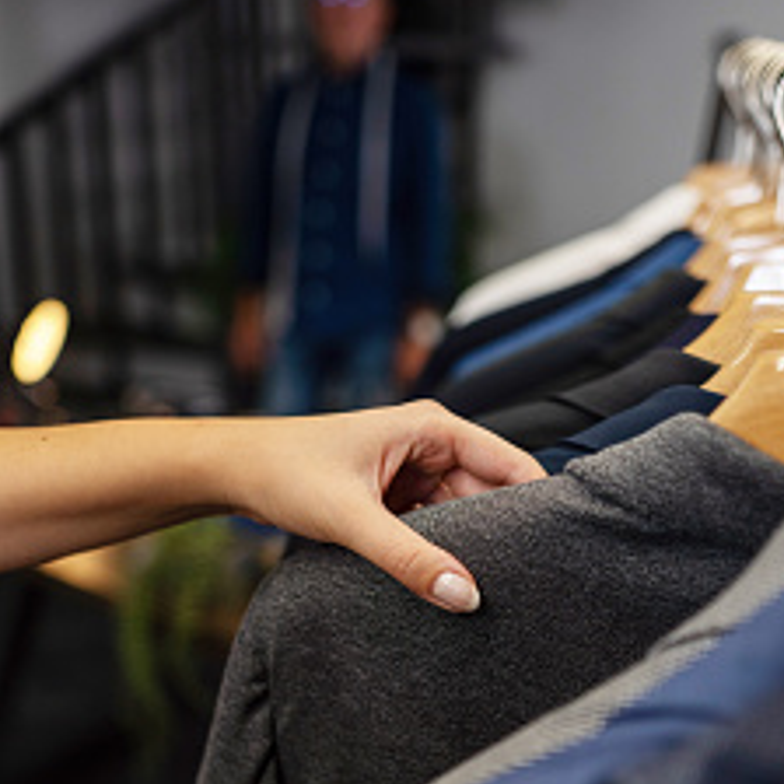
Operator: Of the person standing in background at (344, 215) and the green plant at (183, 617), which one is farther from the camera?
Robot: person standing in background
